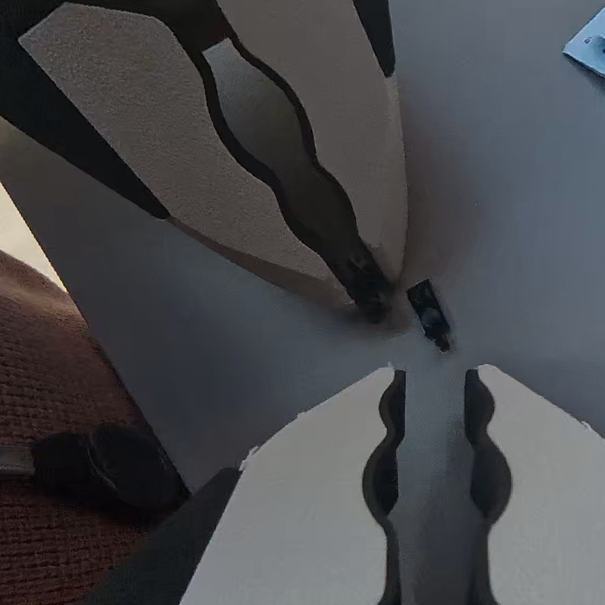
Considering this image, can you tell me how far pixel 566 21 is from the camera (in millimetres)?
181

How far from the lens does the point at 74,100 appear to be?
144 millimetres

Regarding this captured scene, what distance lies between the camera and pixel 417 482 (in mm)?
152

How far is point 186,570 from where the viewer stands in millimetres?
75

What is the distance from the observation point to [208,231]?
0.155 metres

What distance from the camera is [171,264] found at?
0.746 ft

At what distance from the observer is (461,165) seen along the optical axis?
0.181 meters
